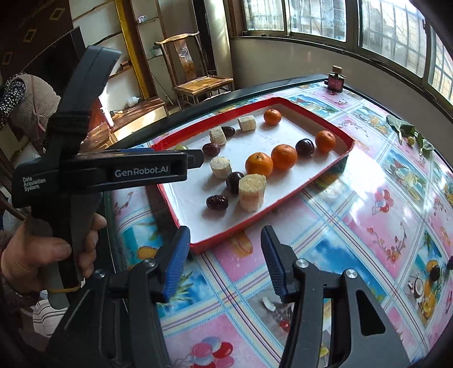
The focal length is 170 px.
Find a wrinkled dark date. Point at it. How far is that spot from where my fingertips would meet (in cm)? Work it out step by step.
Where the fingertips would meet: at (226, 234), depth ~ 12.9 cm
Wrinkled dark date: at (216, 202), depth ~ 20.6 cm
Forward = object depth - fingertip depth = 20.6 - 12.9 = 7.7 cm
Right of the fingertips ~ -1.1 cm
Down from the fingertips ~ -1.8 cm
Total distance = sqrt(forward**2 + right**2 + down**2) = sqrt(7.7**2 + (-1.1)**2 + (-1.8)**2) = 8.0 cm
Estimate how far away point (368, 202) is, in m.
0.188
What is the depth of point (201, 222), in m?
0.208
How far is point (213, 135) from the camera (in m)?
0.274
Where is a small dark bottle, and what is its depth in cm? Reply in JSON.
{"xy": [335, 82], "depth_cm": 41.2}
